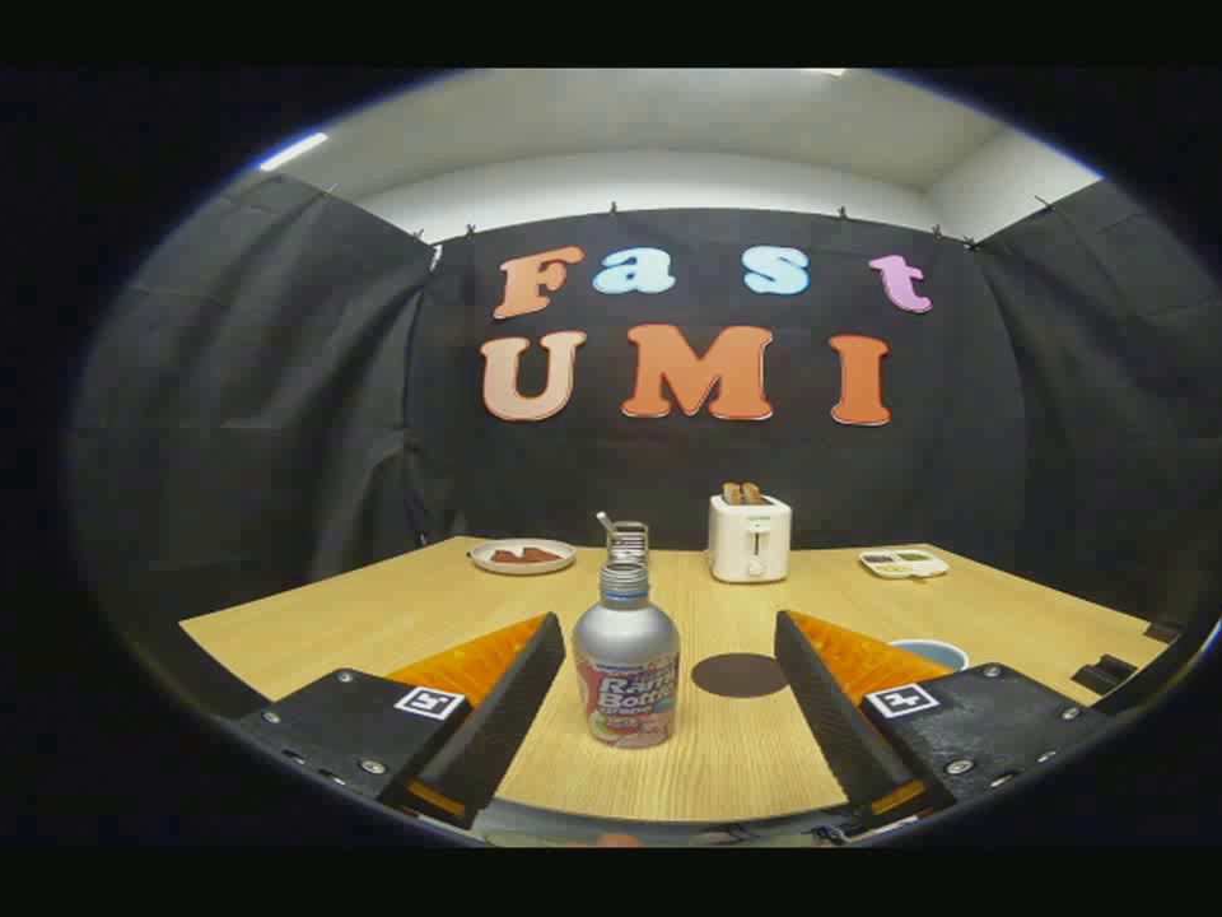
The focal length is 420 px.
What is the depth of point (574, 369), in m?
0.905
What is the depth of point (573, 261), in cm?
90.0
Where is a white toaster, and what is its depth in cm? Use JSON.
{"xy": [750, 536], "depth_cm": 61.6}
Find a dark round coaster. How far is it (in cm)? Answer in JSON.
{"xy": [738, 675], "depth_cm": 35.2}
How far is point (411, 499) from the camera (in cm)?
96.5
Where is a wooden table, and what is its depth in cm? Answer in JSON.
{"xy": [393, 613], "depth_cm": 46.1}
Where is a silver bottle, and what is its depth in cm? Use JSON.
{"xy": [624, 662], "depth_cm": 21.8}
